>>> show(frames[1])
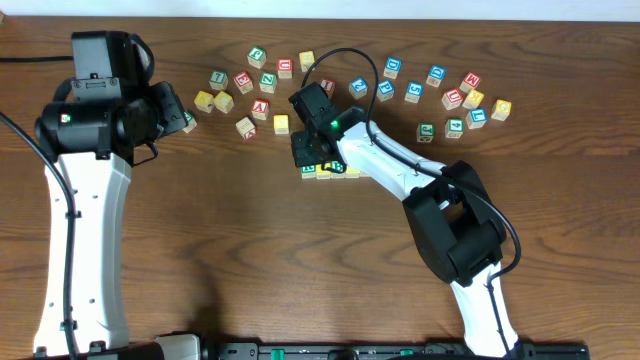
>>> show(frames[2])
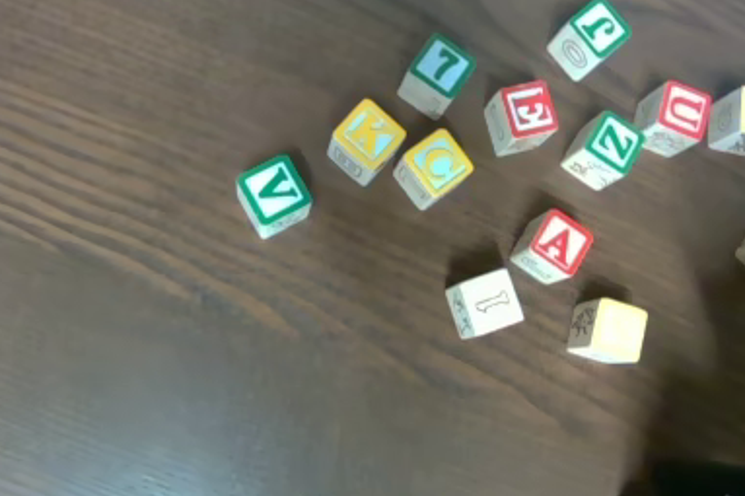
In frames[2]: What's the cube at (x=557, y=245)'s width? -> 3.7 centimeters
